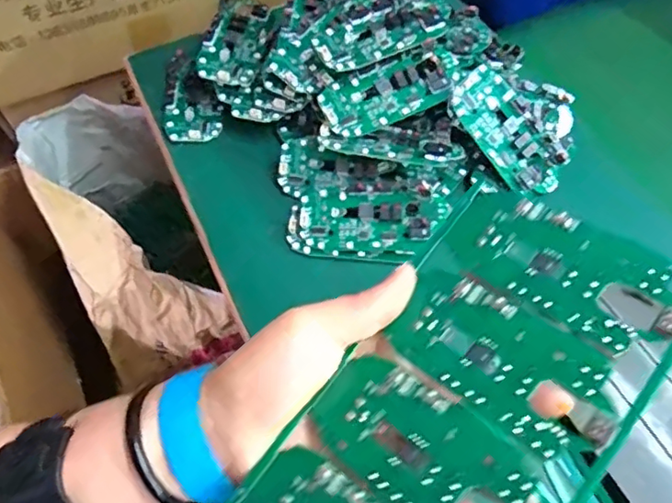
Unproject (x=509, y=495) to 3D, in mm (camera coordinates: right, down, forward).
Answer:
(62, 87, 200)

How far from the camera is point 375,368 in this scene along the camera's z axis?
0.241m

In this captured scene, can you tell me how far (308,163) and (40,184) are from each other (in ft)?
1.136

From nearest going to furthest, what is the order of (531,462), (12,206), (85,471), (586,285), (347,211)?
(531,462)
(586,285)
(85,471)
(347,211)
(12,206)

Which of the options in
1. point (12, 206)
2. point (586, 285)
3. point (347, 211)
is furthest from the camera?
point (12, 206)

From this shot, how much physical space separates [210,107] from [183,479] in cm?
29.4

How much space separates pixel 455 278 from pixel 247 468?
0.398 feet

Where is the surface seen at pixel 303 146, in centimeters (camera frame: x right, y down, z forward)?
(-2.3, -7.5, 40.0)

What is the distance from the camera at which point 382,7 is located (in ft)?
1.295

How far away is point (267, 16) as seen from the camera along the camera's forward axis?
0.455m

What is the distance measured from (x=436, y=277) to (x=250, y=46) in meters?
0.279

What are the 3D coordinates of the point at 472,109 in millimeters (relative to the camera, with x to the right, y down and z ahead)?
(92, -96, 380)

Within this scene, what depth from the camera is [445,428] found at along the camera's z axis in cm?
22.0

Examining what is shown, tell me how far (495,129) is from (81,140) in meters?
0.552

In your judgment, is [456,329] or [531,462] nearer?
[531,462]

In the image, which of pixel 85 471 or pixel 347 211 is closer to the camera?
pixel 85 471

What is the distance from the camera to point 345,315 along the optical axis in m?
0.238

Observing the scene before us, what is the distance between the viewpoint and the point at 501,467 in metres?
0.205

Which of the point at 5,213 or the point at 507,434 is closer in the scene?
the point at 507,434

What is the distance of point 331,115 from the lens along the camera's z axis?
1.256ft

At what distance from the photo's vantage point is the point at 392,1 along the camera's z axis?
39.4cm

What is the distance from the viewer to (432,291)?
0.249 meters

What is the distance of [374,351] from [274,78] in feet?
0.785
